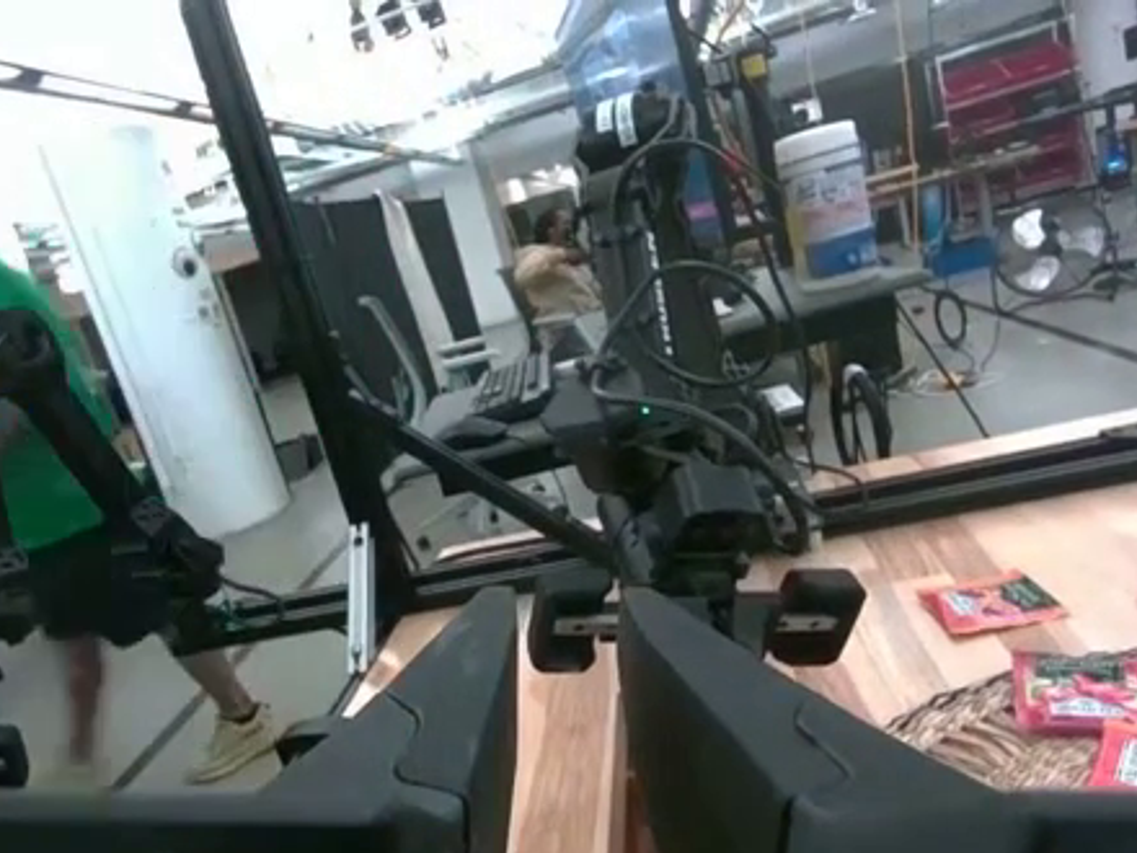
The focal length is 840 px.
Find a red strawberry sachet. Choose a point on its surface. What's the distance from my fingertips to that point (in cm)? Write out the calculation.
Where the fingertips would meet: at (566, 613), depth: about 10.9 cm
Red strawberry sachet: at (1003, 603), depth: about 58.1 cm
Forward = object depth - fingertip depth = 58.1 - 10.9 = 47.2 cm
Right of the fingertips: about 35.2 cm
Down from the fingertips: about 7.4 cm
Straight-line distance = sqrt(forward^2 + right^2 + down^2) = sqrt(47.2^2 + 35.2^2 + 7.4^2) = 59.3 cm
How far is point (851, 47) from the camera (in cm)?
443.2
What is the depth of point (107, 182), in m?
3.724
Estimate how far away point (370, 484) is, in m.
0.834
